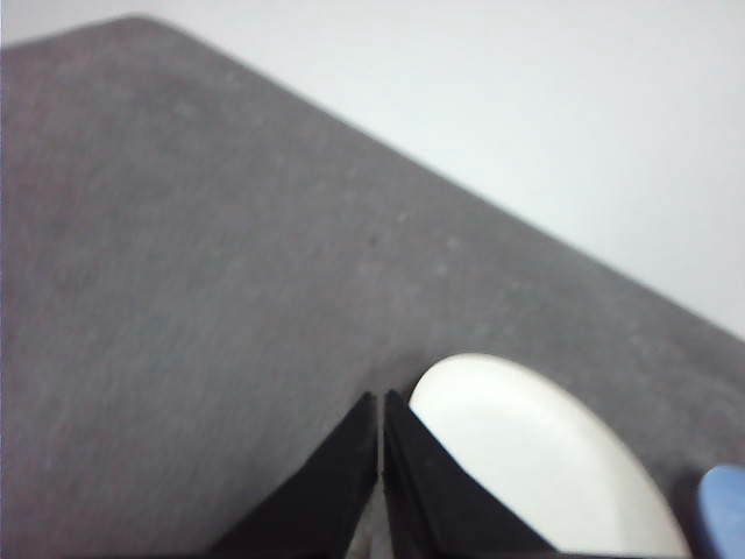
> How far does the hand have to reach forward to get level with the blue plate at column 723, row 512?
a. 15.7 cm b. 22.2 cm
b. 22.2 cm
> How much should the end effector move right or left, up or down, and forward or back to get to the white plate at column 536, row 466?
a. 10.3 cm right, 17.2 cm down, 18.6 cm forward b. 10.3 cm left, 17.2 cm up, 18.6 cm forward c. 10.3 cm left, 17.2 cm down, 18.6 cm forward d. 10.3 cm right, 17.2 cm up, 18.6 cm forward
a. 10.3 cm right, 17.2 cm down, 18.6 cm forward
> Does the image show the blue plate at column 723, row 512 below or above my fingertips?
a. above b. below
b. below
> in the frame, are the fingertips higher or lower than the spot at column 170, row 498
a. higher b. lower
a. higher
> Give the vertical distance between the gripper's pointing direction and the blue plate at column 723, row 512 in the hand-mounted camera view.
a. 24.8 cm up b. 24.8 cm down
b. 24.8 cm down
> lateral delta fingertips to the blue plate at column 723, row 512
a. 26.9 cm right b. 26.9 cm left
a. 26.9 cm right
